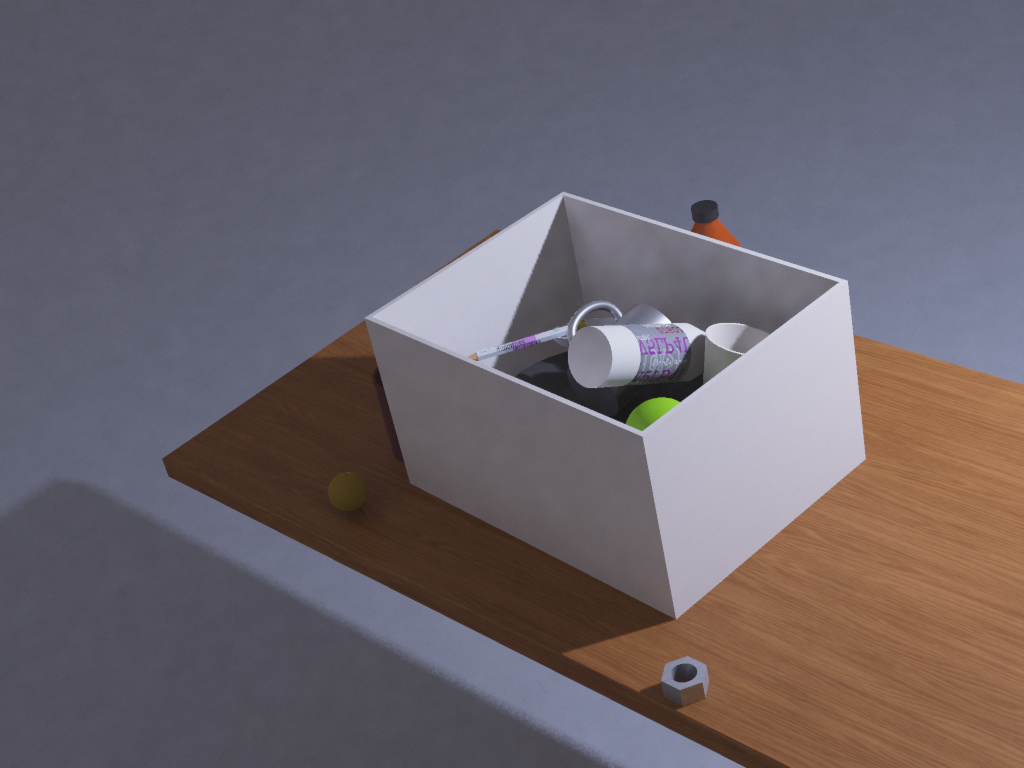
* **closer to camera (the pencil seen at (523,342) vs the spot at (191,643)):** pencil seen at (523,342)
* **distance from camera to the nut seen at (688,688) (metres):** 1.62
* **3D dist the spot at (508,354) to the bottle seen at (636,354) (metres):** 0.33
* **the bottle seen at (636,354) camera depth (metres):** 1.74
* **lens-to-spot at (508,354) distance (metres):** 2.04
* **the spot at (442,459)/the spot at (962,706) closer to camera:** spot at (962,706)
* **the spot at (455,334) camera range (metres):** 1.97
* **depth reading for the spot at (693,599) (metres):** 1.74
